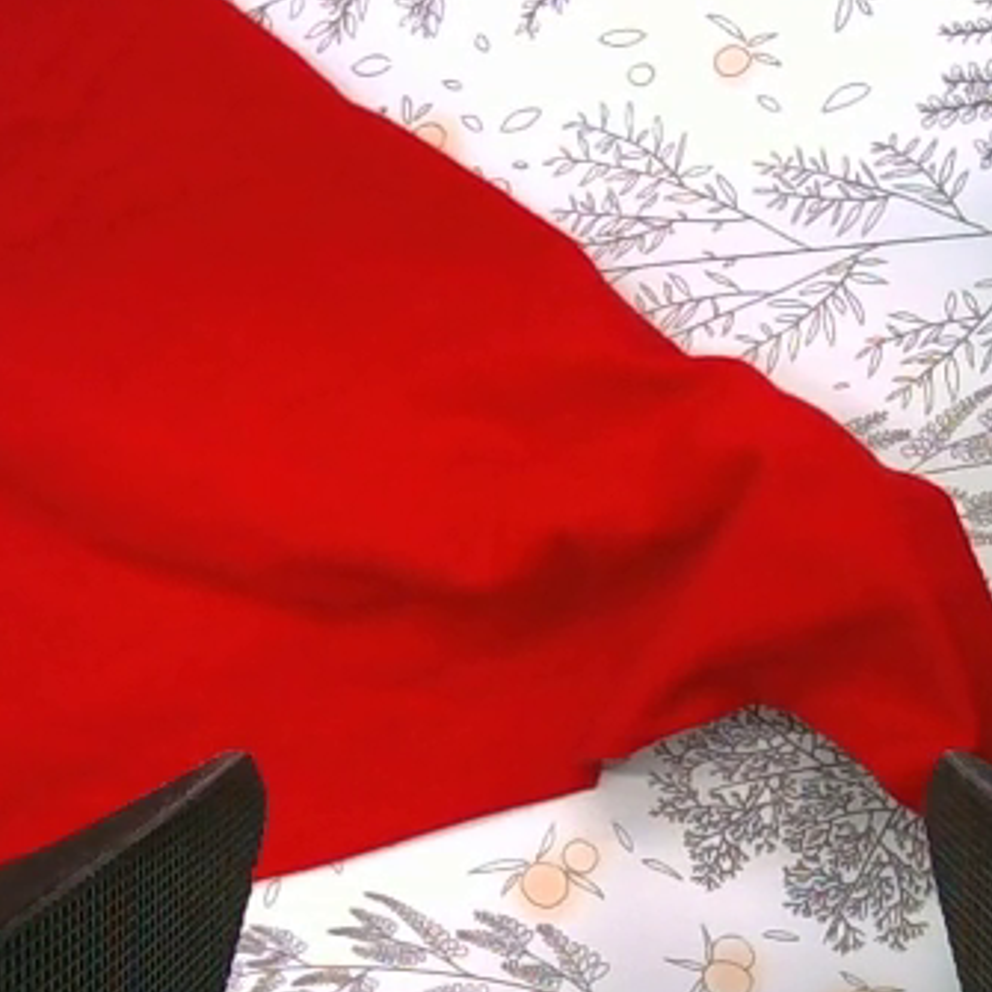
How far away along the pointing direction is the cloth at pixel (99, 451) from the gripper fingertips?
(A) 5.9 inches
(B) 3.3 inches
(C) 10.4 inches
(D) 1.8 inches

(A) 5.9 inches

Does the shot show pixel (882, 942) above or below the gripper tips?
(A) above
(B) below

(B) below

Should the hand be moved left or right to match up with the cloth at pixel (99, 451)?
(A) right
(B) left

(B) left

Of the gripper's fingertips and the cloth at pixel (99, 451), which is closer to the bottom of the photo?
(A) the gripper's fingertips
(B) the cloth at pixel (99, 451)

(A) the gripper's fingertips

